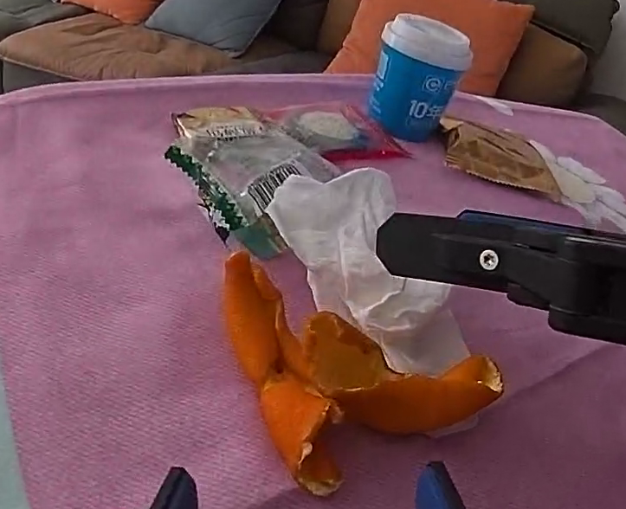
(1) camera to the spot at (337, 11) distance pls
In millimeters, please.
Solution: roughly 1368mm
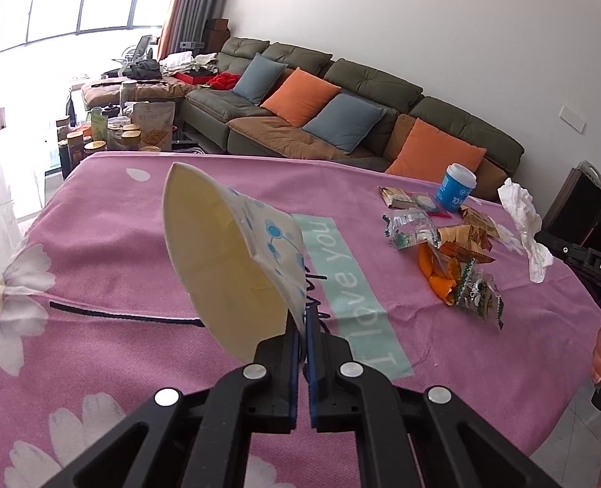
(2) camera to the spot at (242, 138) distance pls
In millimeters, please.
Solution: roughly 1523mm
